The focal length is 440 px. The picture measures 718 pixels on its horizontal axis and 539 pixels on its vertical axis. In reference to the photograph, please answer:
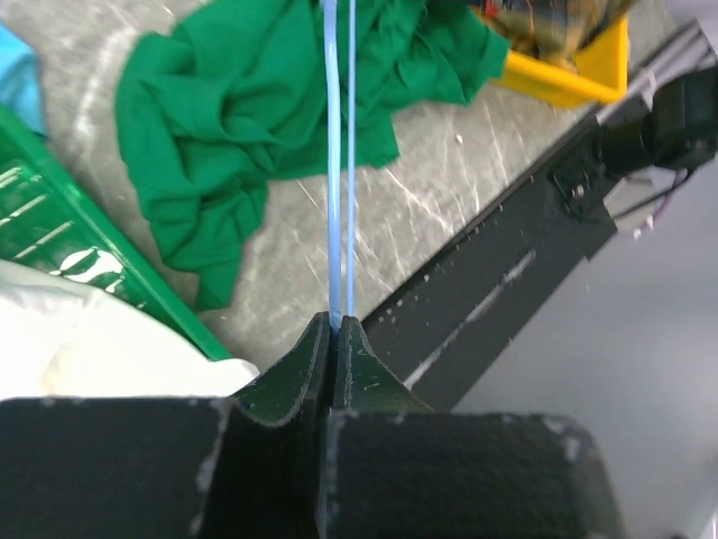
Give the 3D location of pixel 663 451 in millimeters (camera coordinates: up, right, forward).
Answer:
(-223, 381, 540)

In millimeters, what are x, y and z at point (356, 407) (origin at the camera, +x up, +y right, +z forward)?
(-23, 0, 75)

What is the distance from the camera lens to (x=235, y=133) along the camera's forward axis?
292mm

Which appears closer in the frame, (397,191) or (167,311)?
(167,311)

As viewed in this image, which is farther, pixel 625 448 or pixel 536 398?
pixel 625 448

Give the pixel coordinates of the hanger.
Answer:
(334,168)

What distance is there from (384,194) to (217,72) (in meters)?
0.179

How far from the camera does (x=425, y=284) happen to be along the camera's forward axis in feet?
1.419

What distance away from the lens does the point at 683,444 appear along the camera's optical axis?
553mm

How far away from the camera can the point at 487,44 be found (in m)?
0.366

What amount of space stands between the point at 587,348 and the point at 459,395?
0.596 ft

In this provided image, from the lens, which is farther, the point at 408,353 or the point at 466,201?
the point at 466,201

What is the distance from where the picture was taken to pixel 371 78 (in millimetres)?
344

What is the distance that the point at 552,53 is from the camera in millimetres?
424

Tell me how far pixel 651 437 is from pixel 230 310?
0.524 m

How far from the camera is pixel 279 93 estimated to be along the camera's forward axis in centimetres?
32.4

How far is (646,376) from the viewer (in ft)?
1.760

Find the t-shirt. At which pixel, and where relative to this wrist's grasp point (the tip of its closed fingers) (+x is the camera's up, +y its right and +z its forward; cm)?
(258, 124), offset (12.1, -6.3, 15.6)

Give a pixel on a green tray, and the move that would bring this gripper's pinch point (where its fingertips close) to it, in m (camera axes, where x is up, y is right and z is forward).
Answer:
(67,247), offset (0.036, -0.210, 0.175)

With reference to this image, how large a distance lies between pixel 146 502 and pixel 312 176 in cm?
38.4
